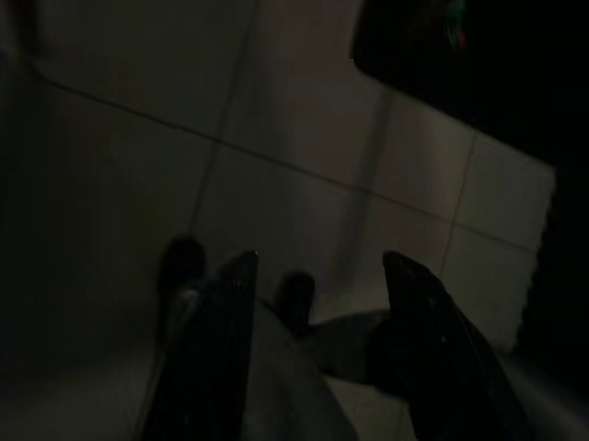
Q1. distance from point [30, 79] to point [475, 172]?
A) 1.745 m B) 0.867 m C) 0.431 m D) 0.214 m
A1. B

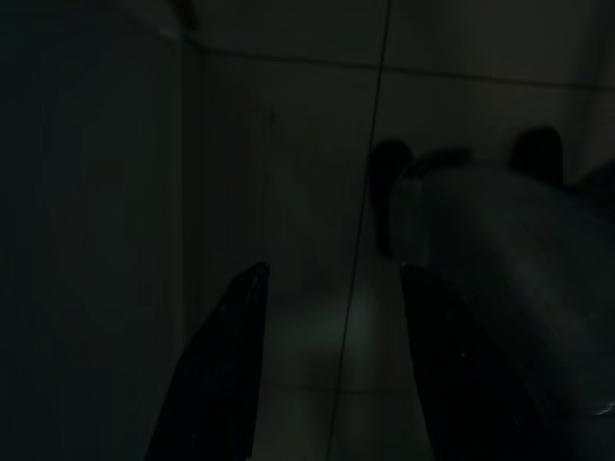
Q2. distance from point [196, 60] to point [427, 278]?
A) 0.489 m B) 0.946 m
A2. A

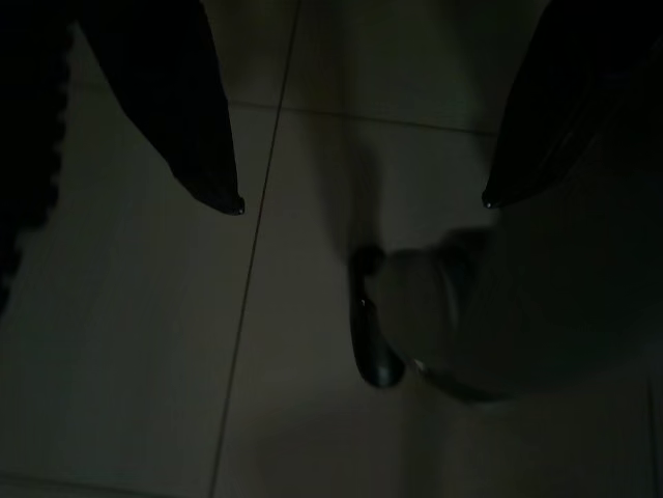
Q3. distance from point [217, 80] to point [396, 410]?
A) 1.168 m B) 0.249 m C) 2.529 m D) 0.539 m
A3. D

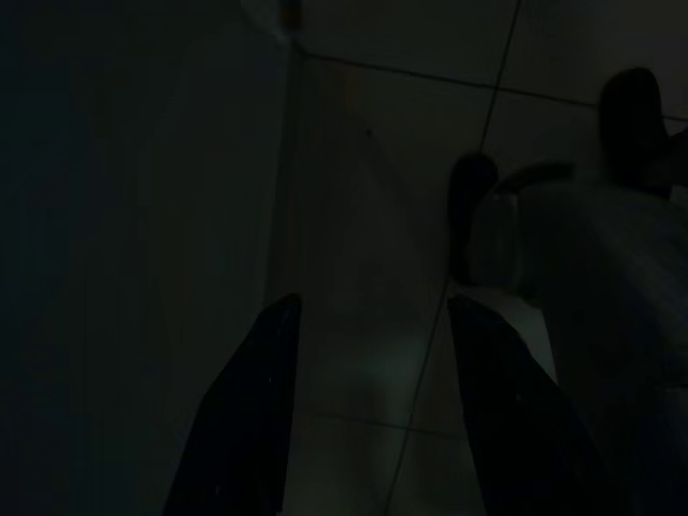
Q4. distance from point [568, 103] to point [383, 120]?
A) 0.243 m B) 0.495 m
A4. A

